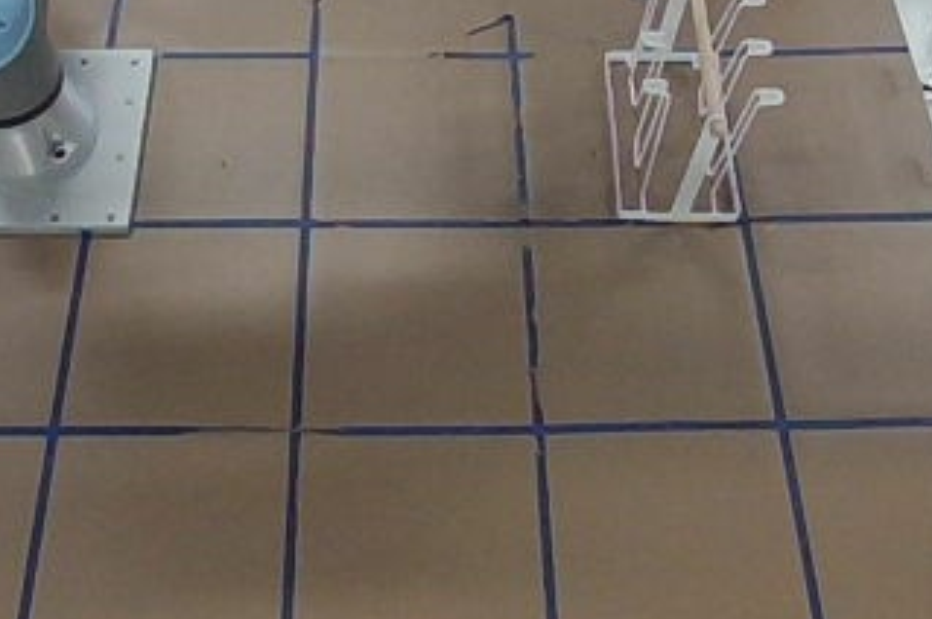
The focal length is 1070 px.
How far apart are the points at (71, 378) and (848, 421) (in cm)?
78.1
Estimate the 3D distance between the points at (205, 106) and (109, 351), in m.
0.325
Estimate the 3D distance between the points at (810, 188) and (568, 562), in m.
0.513
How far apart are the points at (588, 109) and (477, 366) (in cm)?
35.9
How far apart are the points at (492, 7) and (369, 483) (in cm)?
63.2
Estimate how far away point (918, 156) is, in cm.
122.0
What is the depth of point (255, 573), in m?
0.997
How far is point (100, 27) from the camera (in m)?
1.322
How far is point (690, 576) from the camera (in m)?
0.990
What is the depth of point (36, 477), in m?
1.043
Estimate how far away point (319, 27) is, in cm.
132.3
